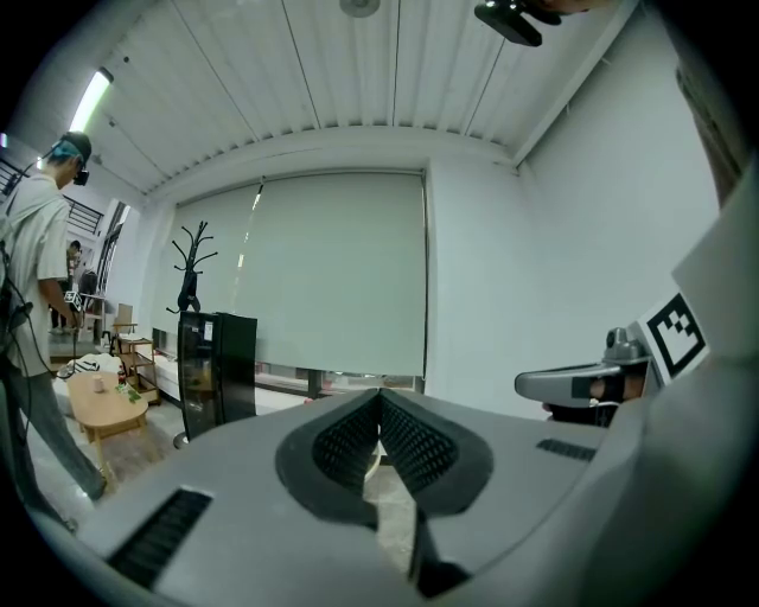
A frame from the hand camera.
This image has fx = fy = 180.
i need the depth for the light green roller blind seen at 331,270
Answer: 144.7cm.
